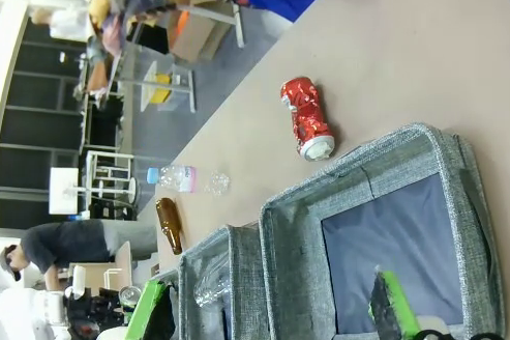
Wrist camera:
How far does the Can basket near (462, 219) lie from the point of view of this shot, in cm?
It's about 28.4 cm away.
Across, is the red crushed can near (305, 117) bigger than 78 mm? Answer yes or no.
No.
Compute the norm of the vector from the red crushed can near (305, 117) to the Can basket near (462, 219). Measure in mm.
About 289 mm, straight-line.
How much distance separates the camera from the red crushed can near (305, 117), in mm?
I'd say 522 mm.
